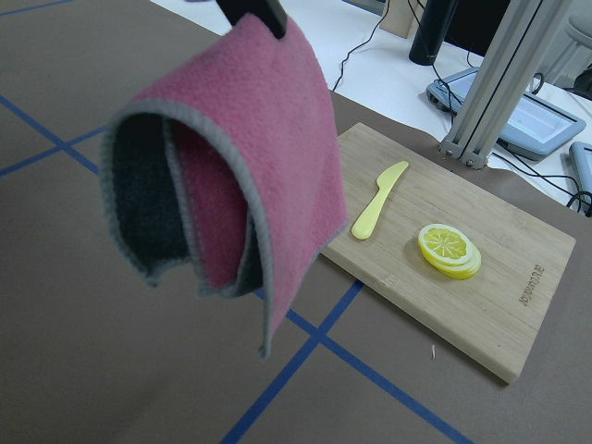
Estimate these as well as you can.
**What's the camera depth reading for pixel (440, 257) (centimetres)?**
44.7

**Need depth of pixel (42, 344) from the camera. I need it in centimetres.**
36.1

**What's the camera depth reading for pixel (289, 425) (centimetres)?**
34.3

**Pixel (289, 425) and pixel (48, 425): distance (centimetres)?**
18.2

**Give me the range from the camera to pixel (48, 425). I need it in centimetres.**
31.9

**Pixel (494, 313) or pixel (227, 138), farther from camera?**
pixel (494, 313)

